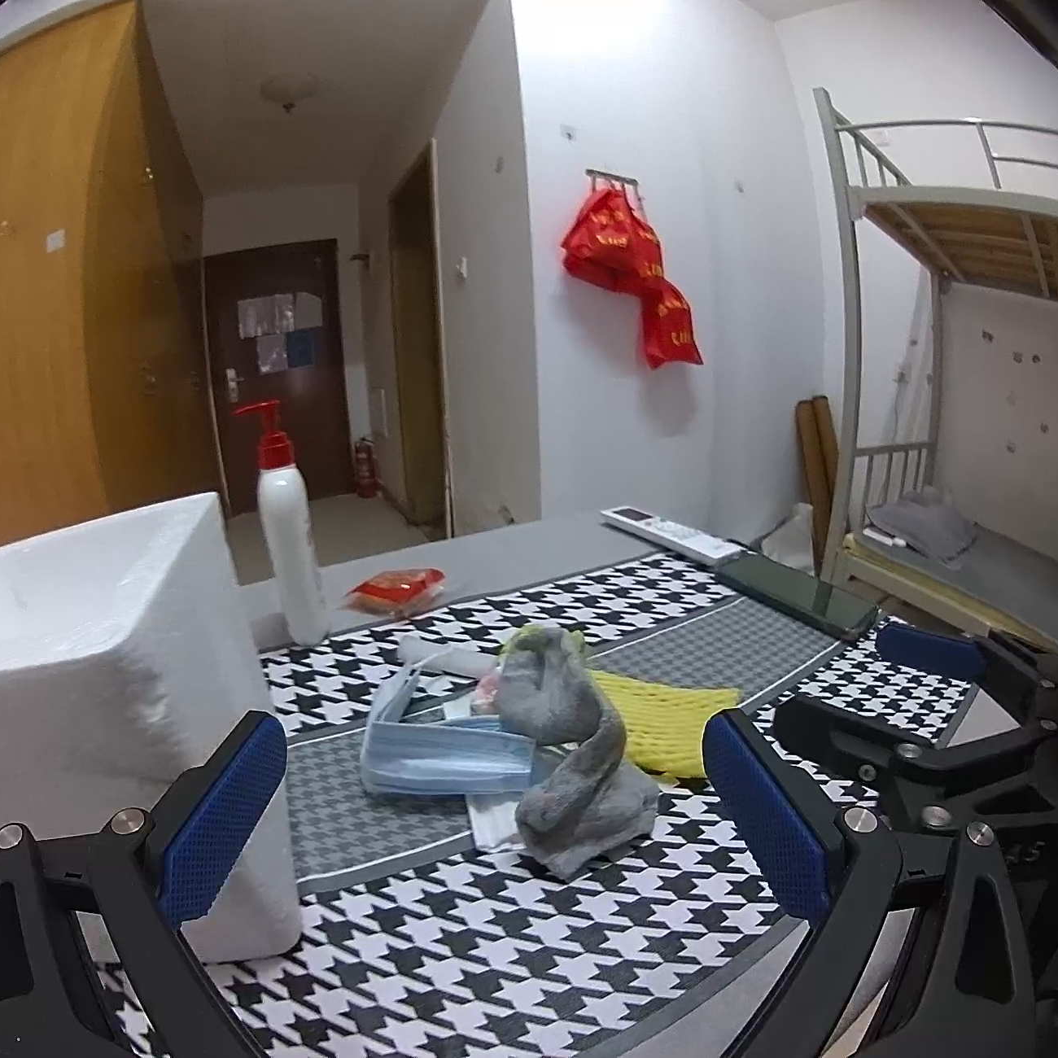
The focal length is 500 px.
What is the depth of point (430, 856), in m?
0.214
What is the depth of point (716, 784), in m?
0.097
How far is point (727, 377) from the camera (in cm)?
167.4
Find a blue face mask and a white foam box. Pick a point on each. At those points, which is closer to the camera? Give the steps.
Blue face mask: pixel (469, 754), depth ≈ 24.1 cm
White foam box: pixel (85, 662), depth ≈ 9.0 cm
Comparison: 9.0 < 24.1
Closer to the camera: white foam box
